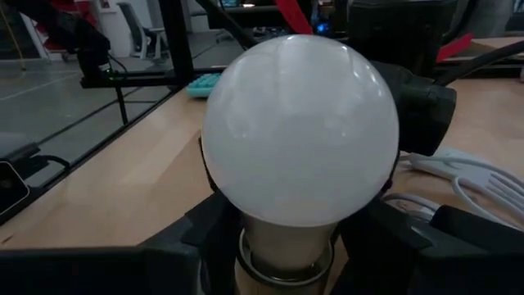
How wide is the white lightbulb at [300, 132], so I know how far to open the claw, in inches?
~2.0 in
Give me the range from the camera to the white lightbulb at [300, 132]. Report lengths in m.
~0.063 m
